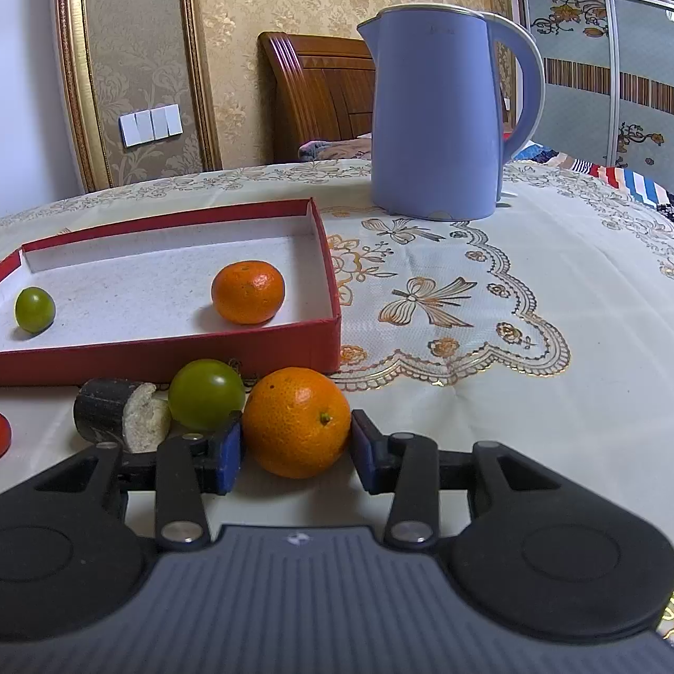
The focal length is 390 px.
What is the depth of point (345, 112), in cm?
123.9
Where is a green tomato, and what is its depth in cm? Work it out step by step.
Position in the image: (207, 388)
Edge pixels: (174, 417), (234, 370)
Size in pixels = √((234 − 174)² + (417 − 370)²) = 76 px
True size ≈ 3.4 cm
Distance = focal length × true size / size in pixels = 390 × 3.4 / 76 = 17.4 cm
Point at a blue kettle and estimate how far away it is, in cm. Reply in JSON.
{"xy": [440, 151], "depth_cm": 34.2}
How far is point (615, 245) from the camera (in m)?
0.310
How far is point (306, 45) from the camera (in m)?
1.091
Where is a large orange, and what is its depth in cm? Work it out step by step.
Position in the image: (297, 416)
Edge pixels: (283, 476), (307, 369)
Size in pixels = √((307 − 283)² + (476 − 369)²) = 110 px
True size ≈ 3.7 cm
Distance = focal length × true size / size in pixels = 390 × 3.7 / 110 = 13.1 cm
